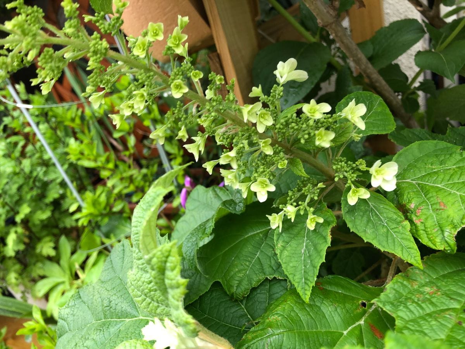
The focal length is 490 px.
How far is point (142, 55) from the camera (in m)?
0.347
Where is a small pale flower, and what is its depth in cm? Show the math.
Location: (289, 72)
Endpoints: (272, 71), (307, 74)
Apparent size = sqrt((307 - 272)^2 + (74 - 71)^2) = 35 px
Real size: about 2.8 cm
Distance = focal length * real size / apparent size = 490 * 2.8 / 35 = 39.2 cm
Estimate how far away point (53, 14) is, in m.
0.784
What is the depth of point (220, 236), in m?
0.470
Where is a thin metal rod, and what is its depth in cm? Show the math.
Location: (44, 142)
Endpoints: (7, 79), (83, 206)
Apparent size = sqrt((83 - 7)^2 + (206 - 79)^2) = 148 px
Real size: about 23.6 cm
Distance = focal length * real size / apparent size = 490 * 23.6 / 148 = 78.1 cm
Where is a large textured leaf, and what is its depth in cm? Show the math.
Location: (234, 310)
Endpoints: (198, 320), (286, 290)
Apparent size = sqrt((286 - 198)^2 + (320 - 290)^2) = 93 px
Real size: about 8.6 cm
Distance = focal length * real size / apparent size = 490 * 8.6 / 93 = 45.3 cm
